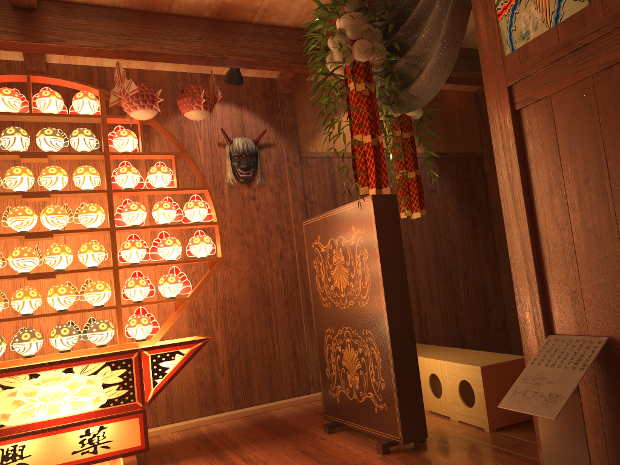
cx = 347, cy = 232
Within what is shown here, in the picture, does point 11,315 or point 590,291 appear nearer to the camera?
point 590,291

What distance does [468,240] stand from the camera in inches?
194

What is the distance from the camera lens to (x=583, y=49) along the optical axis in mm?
1752

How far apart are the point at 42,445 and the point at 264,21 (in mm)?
2685

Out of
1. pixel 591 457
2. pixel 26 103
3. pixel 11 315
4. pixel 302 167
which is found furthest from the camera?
pixel 302 167

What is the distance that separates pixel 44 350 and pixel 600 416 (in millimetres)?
3156

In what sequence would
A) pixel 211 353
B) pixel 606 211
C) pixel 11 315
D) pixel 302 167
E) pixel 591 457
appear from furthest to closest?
pixel 302 167, pixel 211 353, pixel 11 315, pixel 591 457, pixel 606 211

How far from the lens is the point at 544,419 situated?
1824 millimetres

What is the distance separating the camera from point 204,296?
3823 millimetres

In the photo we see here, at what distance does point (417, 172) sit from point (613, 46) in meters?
2.11

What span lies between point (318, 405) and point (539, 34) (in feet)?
9.34

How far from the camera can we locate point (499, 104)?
2089mm

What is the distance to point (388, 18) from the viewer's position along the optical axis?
284 cm

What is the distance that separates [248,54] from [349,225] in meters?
1.35

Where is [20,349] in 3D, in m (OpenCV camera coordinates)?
(-1.69, 0.60, 2.77)

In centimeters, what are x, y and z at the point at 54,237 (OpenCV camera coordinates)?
(-189, 3, 346)

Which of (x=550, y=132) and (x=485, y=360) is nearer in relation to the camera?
(x=550, y=132)

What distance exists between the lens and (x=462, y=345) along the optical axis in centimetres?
475

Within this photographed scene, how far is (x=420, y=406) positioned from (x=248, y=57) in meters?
2.29

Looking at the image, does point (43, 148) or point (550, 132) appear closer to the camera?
point (550, 132)

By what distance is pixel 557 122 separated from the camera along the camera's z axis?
1.88 metres

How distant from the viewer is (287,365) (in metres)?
4.02

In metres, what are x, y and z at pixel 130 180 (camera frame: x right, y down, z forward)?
(-1.26, -0.30, 3.11)
